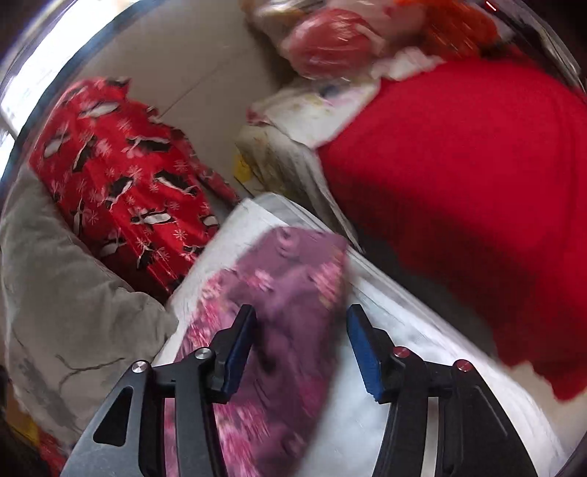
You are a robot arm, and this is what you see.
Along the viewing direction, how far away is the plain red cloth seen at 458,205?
approx. 0.131 metres

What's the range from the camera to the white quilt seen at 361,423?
approx. 0.077 metres

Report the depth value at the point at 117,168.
approx. 0.190 metres

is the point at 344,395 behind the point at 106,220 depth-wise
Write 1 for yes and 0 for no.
0

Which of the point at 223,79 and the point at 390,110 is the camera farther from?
the point at 223,79

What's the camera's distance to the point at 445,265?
approx. 0.174 metres

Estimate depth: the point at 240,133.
approx. 0.466 metres

